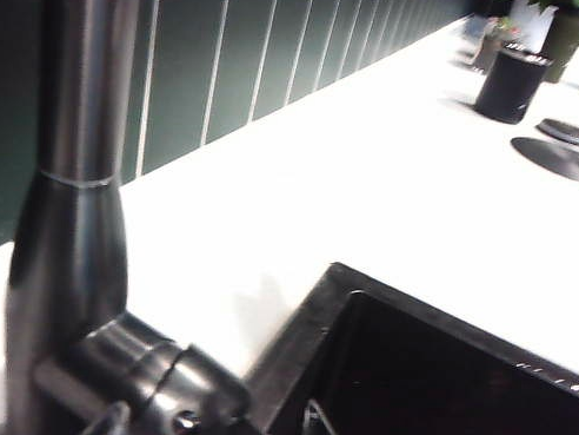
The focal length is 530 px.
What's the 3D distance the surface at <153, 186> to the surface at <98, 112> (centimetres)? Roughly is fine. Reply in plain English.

The surface at <153, 186> and the surface at <98, 112> are 21 centimetres apart.

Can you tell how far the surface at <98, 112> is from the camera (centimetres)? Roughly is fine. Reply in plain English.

The surface at <98, 112> appears at a camera distance of 15 centimetres.

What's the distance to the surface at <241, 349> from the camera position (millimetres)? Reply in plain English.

Looking through the camera, the surface at <241, 349> is about 321 millimetres away.

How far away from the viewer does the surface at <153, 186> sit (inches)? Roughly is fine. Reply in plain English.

The depth of the surface at <153, 186> is 14 inches.

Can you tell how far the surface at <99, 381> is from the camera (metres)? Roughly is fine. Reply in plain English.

The surface at <99, 381> appears at a camera distance of 0.17 metres.

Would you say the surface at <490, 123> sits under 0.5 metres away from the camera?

no

